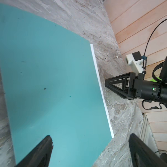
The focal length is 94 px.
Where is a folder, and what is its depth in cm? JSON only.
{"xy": [49, 86], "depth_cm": 18.9}
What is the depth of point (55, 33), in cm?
23.0
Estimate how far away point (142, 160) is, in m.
0.07
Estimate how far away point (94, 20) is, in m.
0.39
